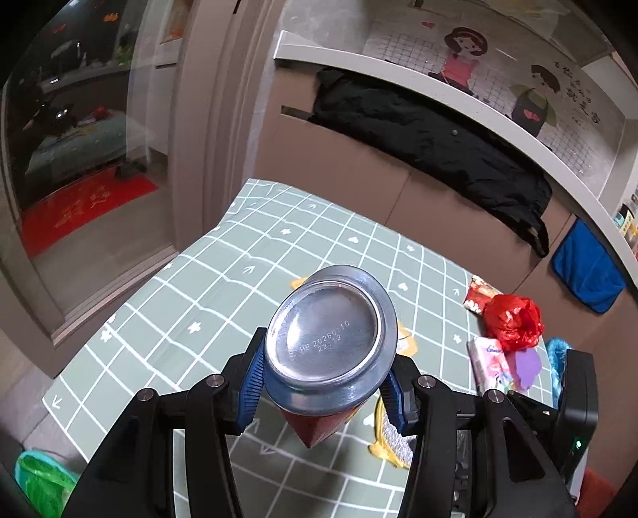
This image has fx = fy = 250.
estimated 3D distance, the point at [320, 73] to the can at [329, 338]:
704 mm
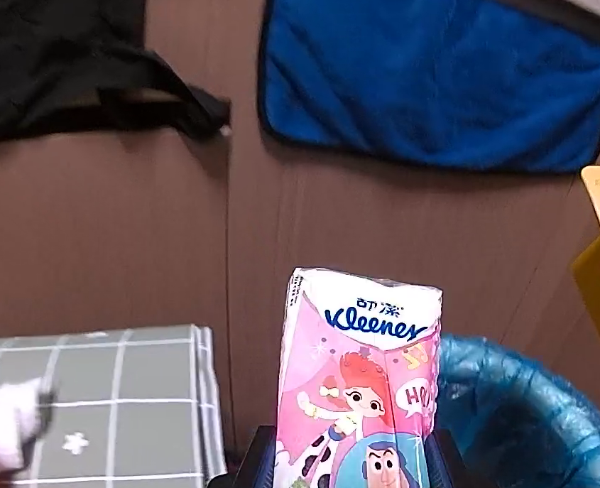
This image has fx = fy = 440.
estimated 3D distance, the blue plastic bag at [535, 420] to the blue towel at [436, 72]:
294 mm
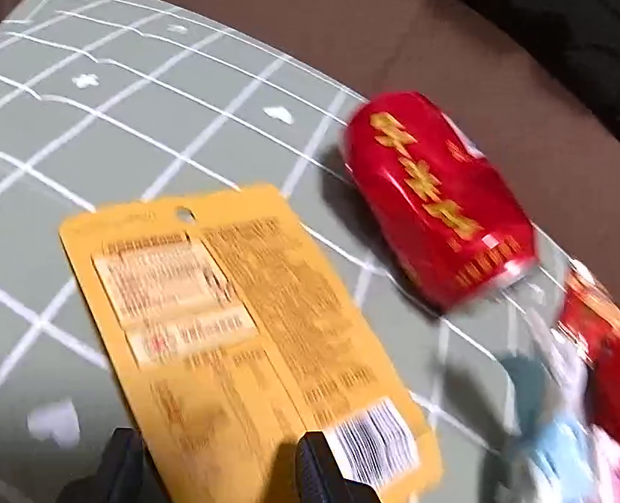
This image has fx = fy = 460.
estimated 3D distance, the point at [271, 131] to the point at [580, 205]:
438 mm
